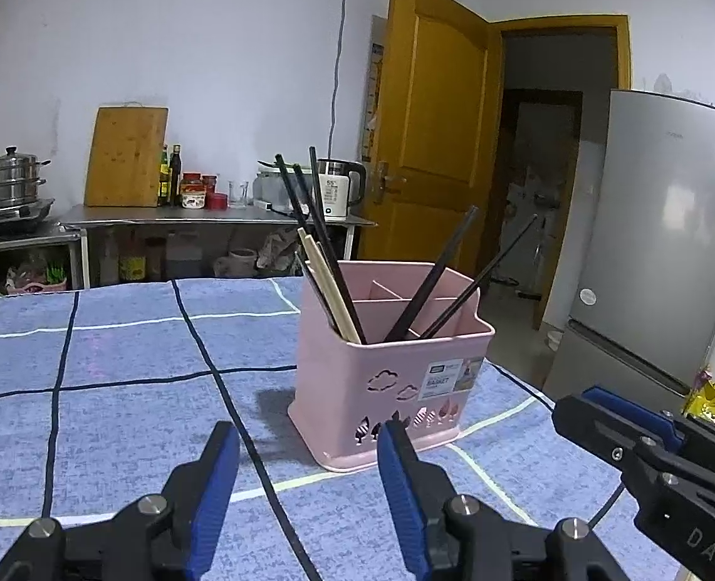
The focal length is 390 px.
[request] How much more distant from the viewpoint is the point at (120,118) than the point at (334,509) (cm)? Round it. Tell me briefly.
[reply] Roughly 103 cm farther from the camera.
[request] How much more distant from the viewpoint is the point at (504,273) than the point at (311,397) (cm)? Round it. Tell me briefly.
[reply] Roughly 344 cm farther from the camera.
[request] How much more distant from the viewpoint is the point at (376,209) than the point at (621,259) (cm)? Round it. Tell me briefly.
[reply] Roughly 72 cm farther from the camera.
